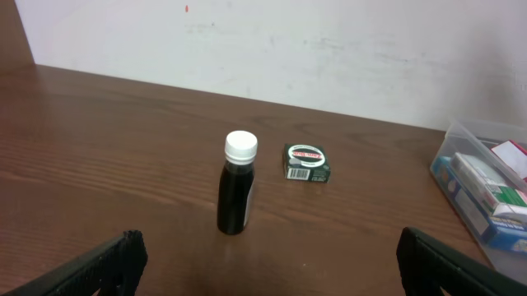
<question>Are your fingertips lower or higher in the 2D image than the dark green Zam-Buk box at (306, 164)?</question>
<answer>lower</answer>
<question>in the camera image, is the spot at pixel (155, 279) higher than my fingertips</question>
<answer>nope</answer>
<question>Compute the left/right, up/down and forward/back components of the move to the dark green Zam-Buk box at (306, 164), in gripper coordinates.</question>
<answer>right: 5.8 centimeters, down: 11.7 centimeters and forward: 26.3 centimeters</answer>
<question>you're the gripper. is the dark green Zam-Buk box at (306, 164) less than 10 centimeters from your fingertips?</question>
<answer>nope</answer>
